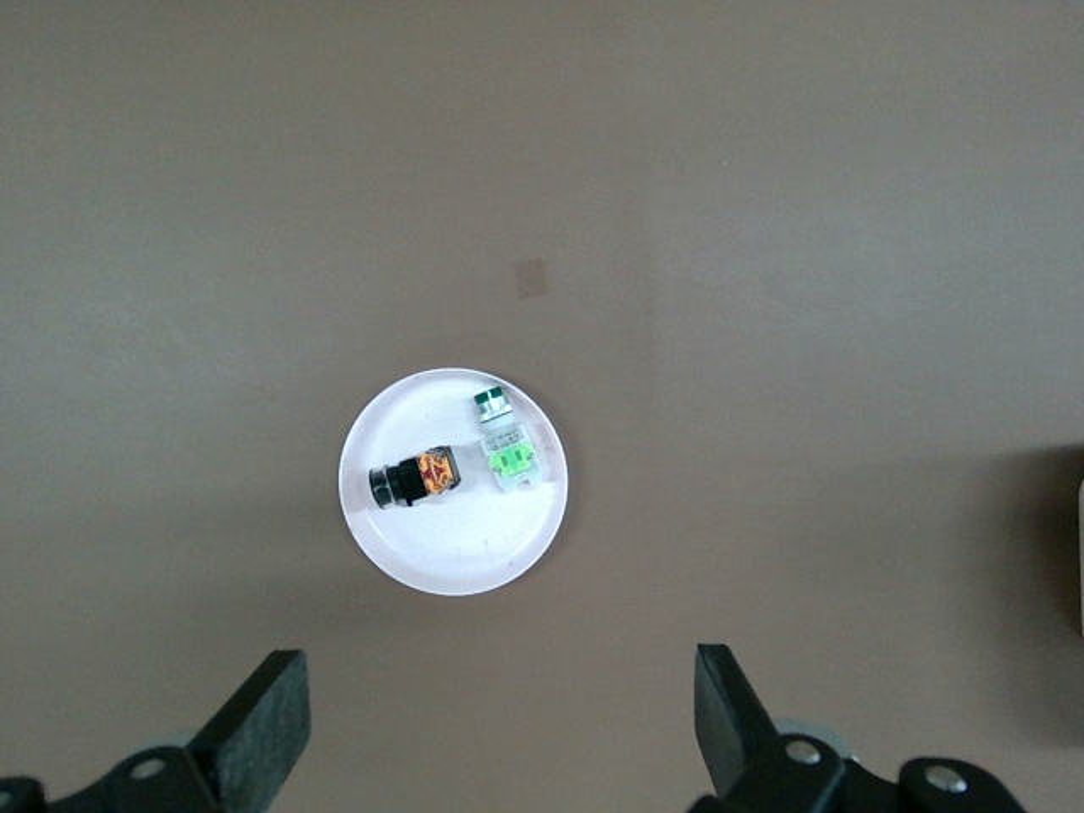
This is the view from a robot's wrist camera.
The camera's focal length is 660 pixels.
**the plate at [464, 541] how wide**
Roughly 185 millimetres

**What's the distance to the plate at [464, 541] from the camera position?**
Roughly 547 millimetres

